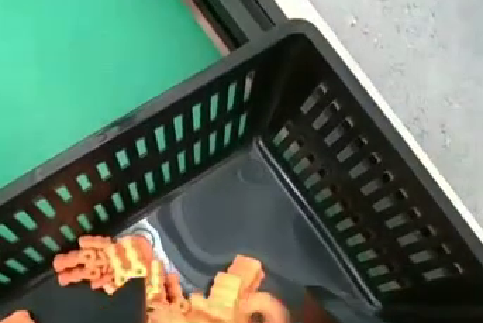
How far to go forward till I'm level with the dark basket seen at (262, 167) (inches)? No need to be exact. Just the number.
4
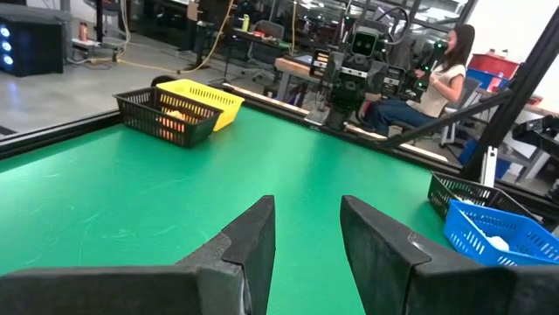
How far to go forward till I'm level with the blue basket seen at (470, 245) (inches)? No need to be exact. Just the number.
10
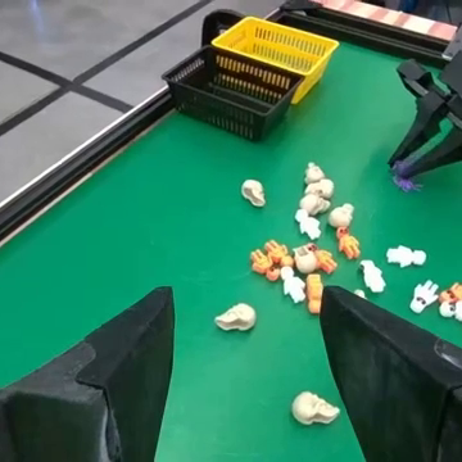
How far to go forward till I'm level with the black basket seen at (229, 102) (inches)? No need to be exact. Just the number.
17
